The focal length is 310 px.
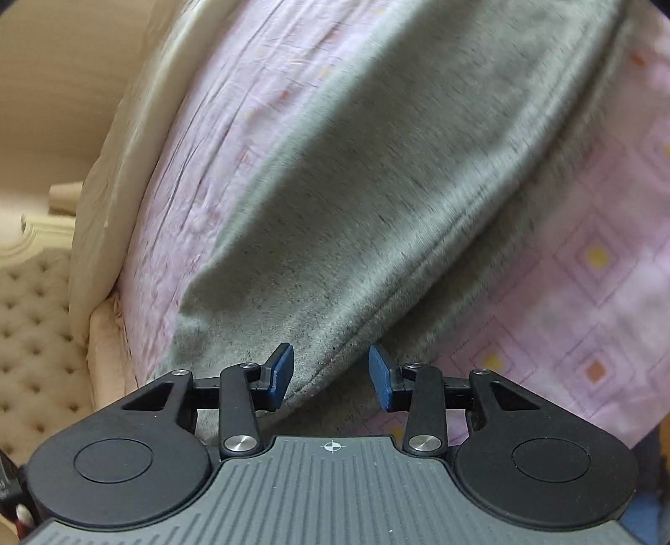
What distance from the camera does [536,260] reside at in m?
0.136

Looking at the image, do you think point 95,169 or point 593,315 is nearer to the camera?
point 593,315

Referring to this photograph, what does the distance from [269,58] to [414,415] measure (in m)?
0.434

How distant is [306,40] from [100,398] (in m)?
0.943

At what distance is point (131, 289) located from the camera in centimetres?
70.2

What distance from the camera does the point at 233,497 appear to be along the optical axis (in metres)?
0.042

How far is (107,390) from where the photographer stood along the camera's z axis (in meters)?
0.652

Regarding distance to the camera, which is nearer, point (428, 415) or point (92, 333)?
point (428, 415)

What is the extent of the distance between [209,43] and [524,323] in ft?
2.434

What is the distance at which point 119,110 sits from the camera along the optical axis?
0.911m

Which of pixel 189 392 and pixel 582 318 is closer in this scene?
pixel 189 392

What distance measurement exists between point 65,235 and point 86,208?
1.752 feet

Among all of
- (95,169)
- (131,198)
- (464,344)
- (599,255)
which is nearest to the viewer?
(599,255)

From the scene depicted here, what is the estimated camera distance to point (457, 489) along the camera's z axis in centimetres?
4.3

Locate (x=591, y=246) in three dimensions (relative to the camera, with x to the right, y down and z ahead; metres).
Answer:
(0.129, -0.017, 0.115)

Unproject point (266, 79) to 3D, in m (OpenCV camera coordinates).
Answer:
(-0.081, -0.255, 0.329)

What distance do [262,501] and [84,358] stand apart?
1.303m

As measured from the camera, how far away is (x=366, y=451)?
0.184ft

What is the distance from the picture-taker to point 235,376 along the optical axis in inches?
3.49

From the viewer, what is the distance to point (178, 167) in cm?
51.4

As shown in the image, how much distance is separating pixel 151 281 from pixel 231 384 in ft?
1.908

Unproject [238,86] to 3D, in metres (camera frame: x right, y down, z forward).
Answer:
(-0.135, -0.284, 0.380)

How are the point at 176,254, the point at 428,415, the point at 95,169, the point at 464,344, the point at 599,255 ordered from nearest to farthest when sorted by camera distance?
the point at 428,415, the point at 599,255, the point at 464,344, the point at 176,254, the point at 95,169
